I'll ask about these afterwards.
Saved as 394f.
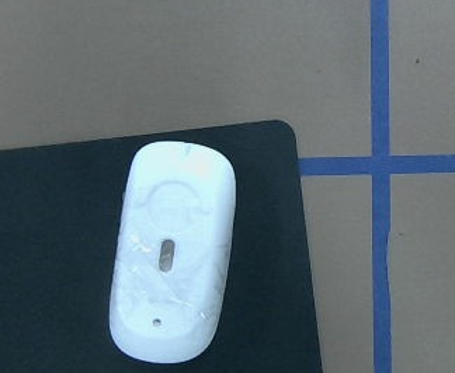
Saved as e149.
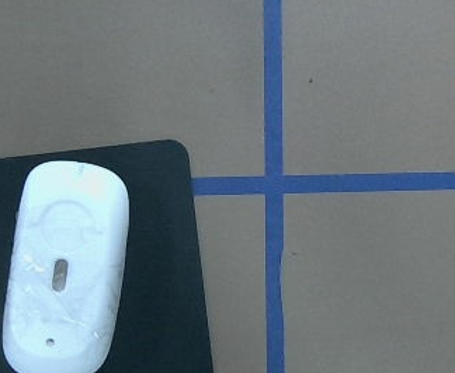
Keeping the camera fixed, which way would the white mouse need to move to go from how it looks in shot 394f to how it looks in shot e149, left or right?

left

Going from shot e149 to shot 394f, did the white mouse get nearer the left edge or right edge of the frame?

right edge

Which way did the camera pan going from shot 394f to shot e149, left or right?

right

